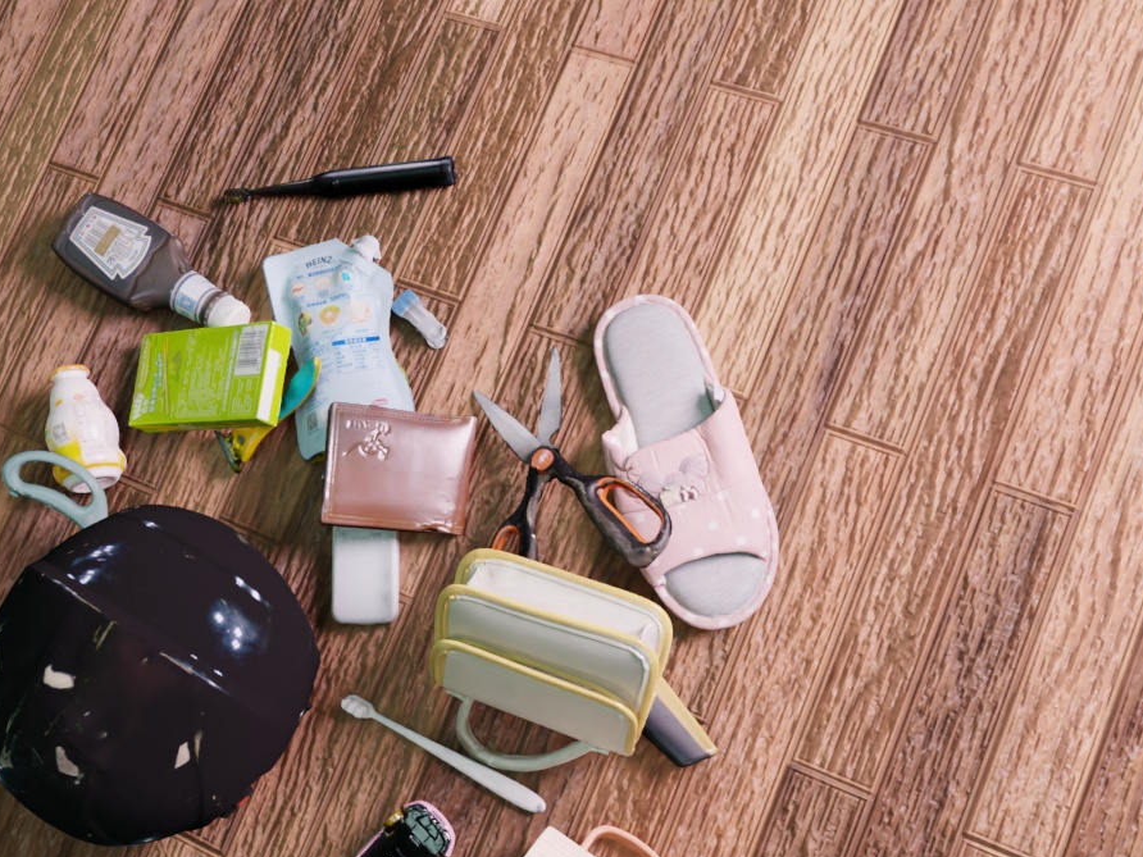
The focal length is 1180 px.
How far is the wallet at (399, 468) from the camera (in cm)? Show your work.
Endpoints: (324, 463), (472, 478)
True size ≈ 11.9 cm
Apparent size = √((472 − 324)² + (478 − 463)²) = 149 px
Distance = focal length × true size / apparent size = 1180 × 11.9 / 149 = 94.2 cm
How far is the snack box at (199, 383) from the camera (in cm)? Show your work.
Endpoints: (135, 380), (286, 373)
True size ≈ 12.9 cm
Apparent size = √((286 − 135)² + (380 − 373)²) = 151 px
Distance = focal length × true size / apparent size = 1180 × 12.9 / 151 = 100.8 cm
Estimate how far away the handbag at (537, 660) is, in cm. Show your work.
Endpoints: (430, 657), (668, 657)
True size ≈ 17.4 cm
Apparent size = 668 − 430 = 238 px
Distance = focal length × true size / apparent size = 1180 × 17.4 / 238 = 86.3 cm
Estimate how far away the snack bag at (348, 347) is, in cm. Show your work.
Endpoints: (281, 254), (321, 455)
True size ≈ 17.5 cm
Apparent size = √((321 − 281)² + (455 − 254)²) = 205 px
Distance = focal length × true size / apparent size = 1180 × 17.5 / 205 = 100.7 cm
